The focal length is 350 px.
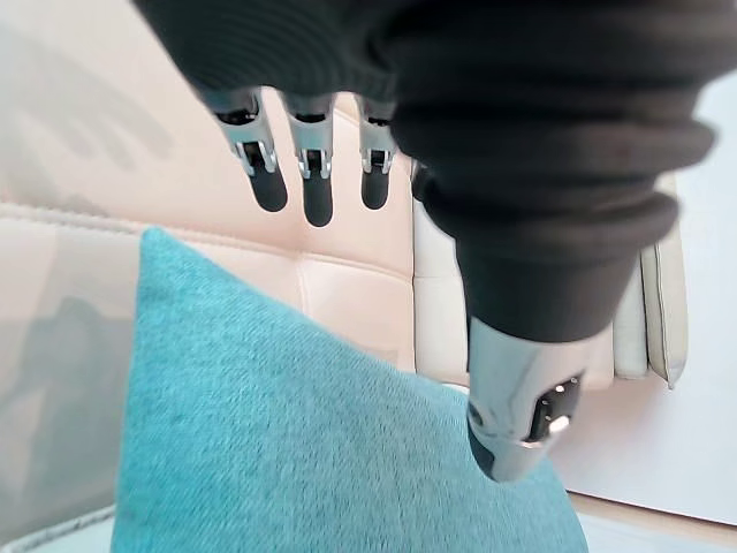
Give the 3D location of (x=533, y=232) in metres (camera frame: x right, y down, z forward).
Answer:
(0.024, -0.008, 0.053)

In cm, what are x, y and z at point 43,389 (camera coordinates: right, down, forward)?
(-18.0, 5.7, 18.6)

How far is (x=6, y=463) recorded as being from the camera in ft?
0.564

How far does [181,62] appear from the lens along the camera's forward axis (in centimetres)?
7.8

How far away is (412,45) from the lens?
0.051 m

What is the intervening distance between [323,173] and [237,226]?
0.157 m

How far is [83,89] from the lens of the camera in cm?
20.7

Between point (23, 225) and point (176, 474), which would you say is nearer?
point (176, 474)

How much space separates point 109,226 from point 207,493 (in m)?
0.181

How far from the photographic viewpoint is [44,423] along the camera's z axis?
0.609 ft

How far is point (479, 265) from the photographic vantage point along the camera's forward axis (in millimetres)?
61

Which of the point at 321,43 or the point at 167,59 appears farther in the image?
the point at 167,59

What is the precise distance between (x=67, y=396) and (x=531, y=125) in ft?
0.846

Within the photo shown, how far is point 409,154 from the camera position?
61 mm

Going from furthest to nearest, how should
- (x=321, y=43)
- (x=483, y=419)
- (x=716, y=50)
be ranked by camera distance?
(x=483, y=419) → (x=321, y=43) → (x=716, y=50)

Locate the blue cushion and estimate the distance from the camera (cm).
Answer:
[299, 461], 13.2 cm

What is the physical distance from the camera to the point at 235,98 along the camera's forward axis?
0.365 ft

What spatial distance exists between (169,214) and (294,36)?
0.739 feet
